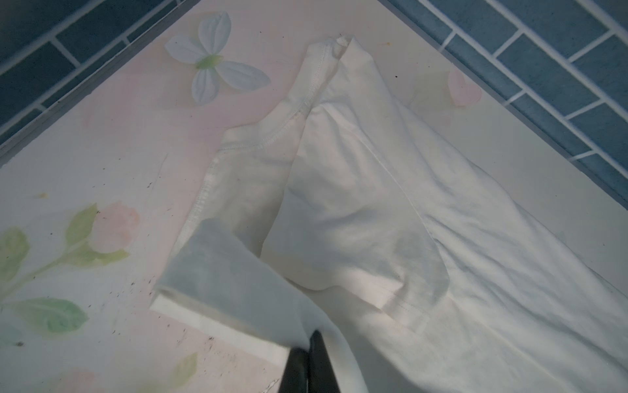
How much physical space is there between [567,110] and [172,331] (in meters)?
0.522

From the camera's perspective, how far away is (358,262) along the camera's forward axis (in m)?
0.233

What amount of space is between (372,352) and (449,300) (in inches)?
3.99

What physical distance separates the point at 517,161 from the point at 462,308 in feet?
0.663

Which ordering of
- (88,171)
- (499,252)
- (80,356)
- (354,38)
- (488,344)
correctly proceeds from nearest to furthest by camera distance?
(80,356) → (88,171) → (488,344) → (499,252) → (354,38)

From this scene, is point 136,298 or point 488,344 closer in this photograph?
point 136,298

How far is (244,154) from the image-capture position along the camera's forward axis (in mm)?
236

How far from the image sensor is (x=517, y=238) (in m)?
0.269

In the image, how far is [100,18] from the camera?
0.250 metres

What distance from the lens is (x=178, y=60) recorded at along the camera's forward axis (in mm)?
244

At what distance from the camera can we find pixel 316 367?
0.234 feet

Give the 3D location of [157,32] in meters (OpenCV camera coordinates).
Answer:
(-0.166, -0.191, 0.247)

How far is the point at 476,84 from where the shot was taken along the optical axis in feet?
0.989

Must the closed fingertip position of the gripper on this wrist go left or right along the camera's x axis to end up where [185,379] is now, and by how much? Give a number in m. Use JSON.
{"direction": "left", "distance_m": 0.105}

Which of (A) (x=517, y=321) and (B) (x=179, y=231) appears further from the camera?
(A) (x=517, y=321)

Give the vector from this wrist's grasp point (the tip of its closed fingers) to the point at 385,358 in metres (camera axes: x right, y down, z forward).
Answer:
(0.082, 0.085, 0.127)

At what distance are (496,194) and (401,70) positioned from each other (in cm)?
19.1

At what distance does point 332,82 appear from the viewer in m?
0.267

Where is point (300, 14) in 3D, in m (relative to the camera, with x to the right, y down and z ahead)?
(-0.006, -0.237, 0.279)

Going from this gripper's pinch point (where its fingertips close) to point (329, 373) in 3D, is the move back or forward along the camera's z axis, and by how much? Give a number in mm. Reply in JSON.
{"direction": "back", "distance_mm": 25}

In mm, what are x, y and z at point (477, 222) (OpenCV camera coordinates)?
(207, 10, 264)

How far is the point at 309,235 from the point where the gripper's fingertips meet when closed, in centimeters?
14.0

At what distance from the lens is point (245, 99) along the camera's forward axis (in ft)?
0.812

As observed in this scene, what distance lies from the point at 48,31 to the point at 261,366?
38.2 cm

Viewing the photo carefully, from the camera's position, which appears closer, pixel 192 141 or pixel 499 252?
pixel 192 141

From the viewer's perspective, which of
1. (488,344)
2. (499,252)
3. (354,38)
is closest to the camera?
(488,344)

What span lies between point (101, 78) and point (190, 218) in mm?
170
